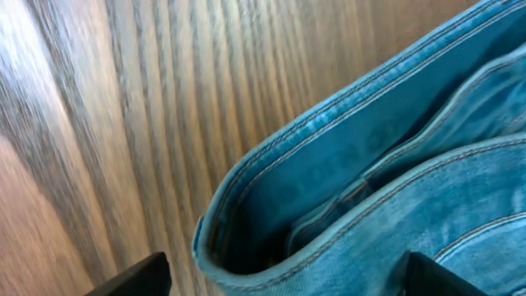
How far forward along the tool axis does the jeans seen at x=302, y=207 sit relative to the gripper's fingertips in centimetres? Approx. 2.6 cm
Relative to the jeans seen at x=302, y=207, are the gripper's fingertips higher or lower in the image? Lower
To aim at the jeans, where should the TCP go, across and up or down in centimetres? 0.6 cm to the right and 0.6 cm up
